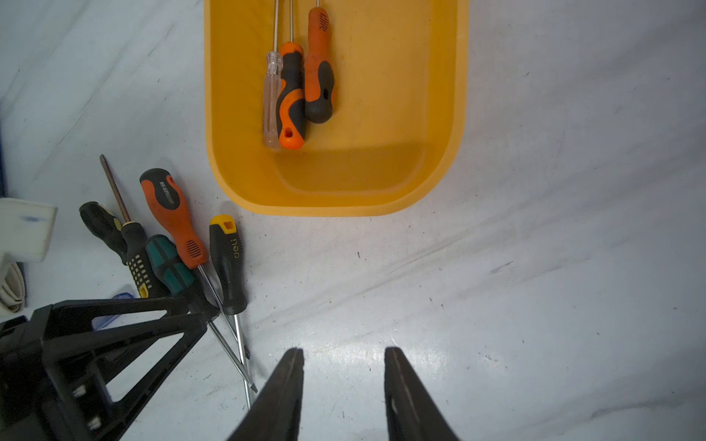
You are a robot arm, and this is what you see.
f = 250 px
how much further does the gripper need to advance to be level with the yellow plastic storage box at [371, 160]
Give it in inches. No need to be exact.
Approx. 5 inches.

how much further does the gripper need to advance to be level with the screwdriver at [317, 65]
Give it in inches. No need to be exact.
Approx. 6 inches.

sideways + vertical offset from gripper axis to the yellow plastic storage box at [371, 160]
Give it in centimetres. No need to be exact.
It's 2 centimetres right and 4 centimetres up in the gripper's frame.

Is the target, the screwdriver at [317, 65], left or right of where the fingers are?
Looks like left.

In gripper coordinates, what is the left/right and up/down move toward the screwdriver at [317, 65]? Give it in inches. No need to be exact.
To line the gripper up with the screwdriver at [317, 65] in its own frame, it should move 1 inch left and 4 inches up.

